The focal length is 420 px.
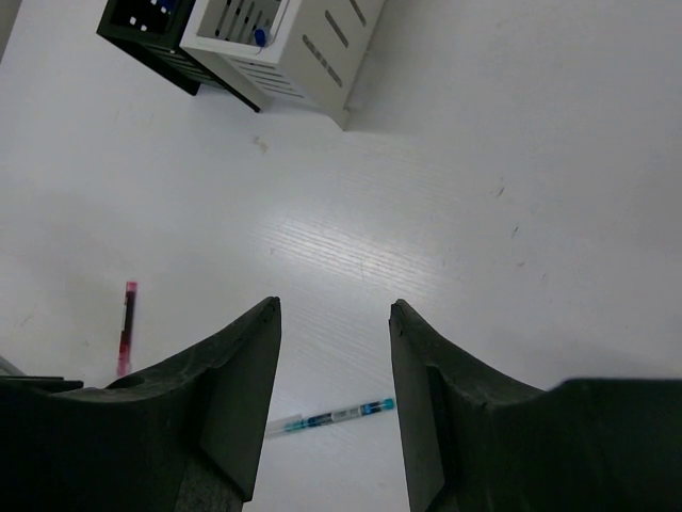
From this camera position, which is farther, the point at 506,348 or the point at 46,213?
the point at 46,213

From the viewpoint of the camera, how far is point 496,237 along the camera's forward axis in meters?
0.362

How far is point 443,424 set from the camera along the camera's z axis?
63mm

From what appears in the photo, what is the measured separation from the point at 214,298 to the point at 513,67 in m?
0.378

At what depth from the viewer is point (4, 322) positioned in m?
0.593

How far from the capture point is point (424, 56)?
0.406 meters

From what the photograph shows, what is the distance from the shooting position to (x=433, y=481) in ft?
0.245

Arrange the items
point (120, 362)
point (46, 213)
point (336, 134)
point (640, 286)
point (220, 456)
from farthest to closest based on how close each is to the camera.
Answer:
point (46, 213)
point (120, 362)
point (336, 134)
point (640, 286)
point (220, 456)

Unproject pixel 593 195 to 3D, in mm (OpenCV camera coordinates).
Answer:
(197, -47, 337)

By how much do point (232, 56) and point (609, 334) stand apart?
36.7cm

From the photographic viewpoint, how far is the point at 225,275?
461 millimetres

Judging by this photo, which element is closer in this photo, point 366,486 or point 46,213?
point 366,486

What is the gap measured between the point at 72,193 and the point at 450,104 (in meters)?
0.513

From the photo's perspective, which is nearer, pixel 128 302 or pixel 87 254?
pixel 128 302

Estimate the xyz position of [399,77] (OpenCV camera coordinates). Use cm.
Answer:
(4.8, -17.4, 41.3)

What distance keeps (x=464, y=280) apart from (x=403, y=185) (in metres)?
0.106

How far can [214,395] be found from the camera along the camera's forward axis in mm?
79

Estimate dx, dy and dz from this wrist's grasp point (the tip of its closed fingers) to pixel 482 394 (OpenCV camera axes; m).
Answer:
(0.027, 0.004, -0.081)

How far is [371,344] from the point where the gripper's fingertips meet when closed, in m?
0.252

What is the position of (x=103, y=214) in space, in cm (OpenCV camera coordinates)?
(-32.3, -5.0, 54.4)

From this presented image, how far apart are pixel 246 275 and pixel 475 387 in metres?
0.401

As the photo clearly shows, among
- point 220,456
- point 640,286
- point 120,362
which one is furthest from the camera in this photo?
point 120,362

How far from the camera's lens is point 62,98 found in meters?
0.606

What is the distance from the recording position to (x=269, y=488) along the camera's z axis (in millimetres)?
411

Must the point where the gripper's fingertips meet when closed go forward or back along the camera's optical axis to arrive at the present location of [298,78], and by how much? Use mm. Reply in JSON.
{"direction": "forward", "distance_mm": 189}

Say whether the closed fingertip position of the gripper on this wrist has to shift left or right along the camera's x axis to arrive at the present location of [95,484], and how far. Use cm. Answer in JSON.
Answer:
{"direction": "left", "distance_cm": 2.4}

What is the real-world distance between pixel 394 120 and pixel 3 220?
0.610m
